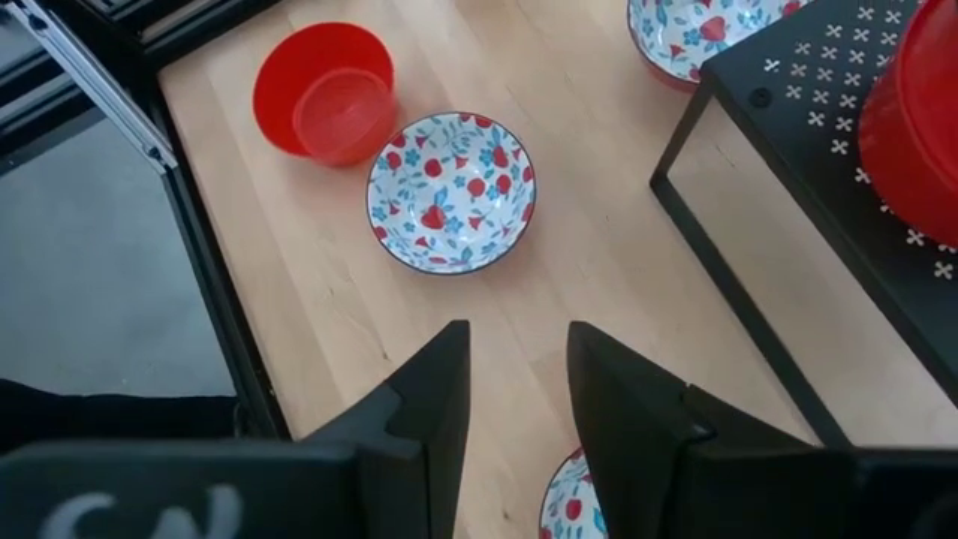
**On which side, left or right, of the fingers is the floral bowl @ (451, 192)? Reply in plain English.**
The floral bowl lies to the gripper's left.

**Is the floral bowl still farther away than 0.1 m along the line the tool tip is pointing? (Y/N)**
Y

